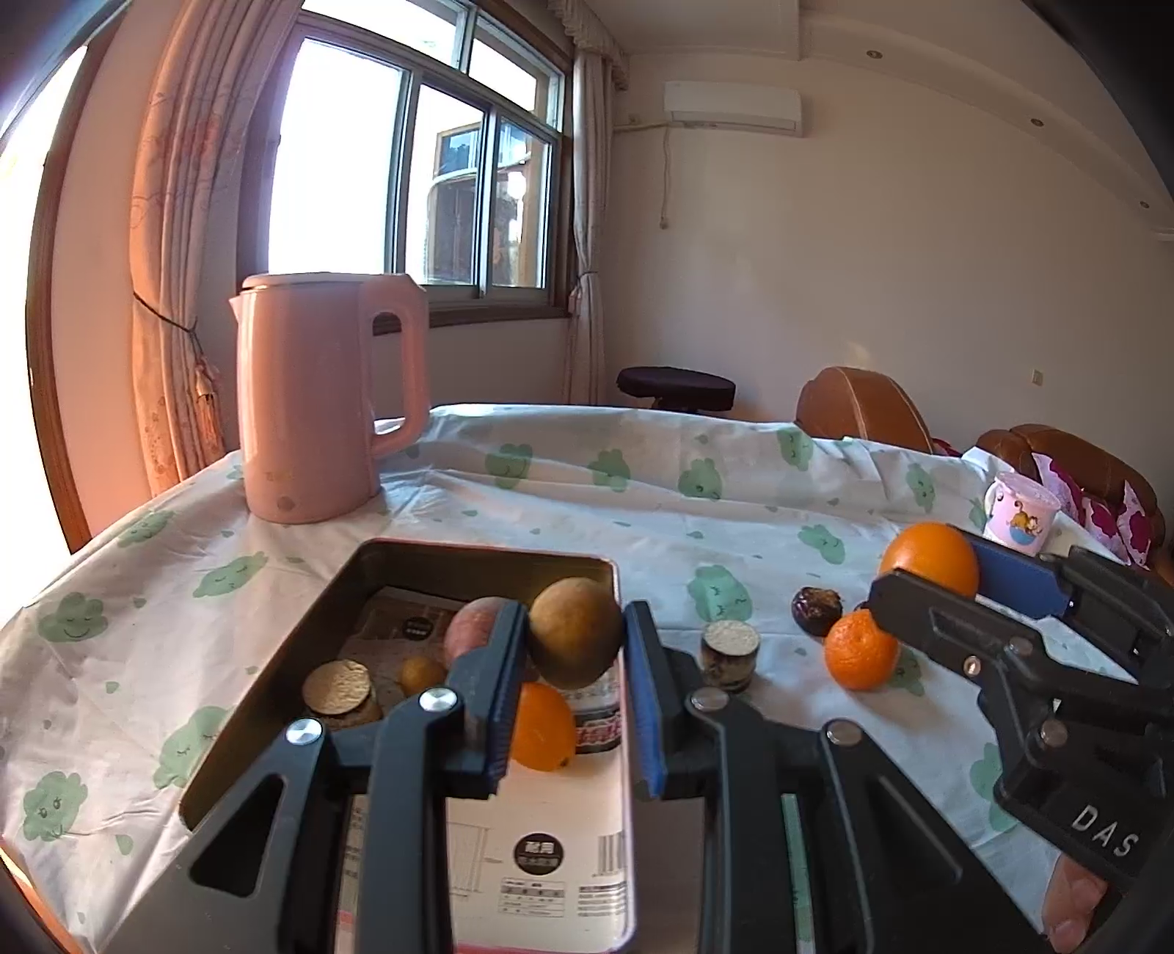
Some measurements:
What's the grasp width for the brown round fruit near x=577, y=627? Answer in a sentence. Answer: I'd say 23 mm.
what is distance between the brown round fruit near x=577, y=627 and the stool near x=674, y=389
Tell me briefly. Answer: approx 2038 mm
